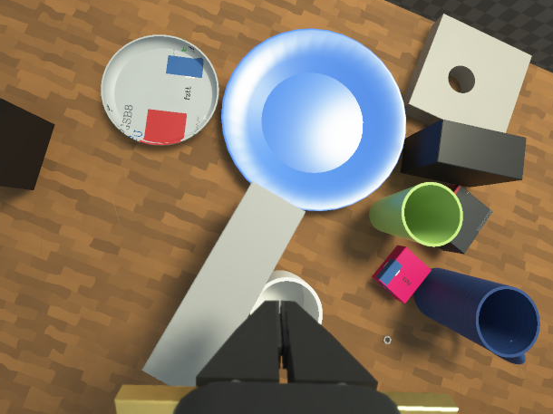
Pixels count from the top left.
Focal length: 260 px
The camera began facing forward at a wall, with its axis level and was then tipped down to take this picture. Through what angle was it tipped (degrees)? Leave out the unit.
83
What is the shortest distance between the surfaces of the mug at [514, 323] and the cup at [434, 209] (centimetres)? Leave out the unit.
6
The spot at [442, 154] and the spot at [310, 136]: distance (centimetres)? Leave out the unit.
16
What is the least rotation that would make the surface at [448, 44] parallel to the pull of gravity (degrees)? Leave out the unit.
90
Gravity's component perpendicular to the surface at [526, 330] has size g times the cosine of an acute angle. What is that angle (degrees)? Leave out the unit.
90
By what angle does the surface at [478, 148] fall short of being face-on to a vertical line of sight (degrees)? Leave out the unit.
0
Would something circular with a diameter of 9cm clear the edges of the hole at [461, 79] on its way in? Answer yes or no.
No.
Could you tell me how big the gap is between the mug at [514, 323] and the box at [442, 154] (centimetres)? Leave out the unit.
12
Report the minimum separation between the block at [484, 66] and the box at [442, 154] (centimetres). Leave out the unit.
1
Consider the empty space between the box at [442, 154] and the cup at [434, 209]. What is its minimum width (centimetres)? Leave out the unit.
3
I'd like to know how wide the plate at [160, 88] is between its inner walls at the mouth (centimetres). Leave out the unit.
15
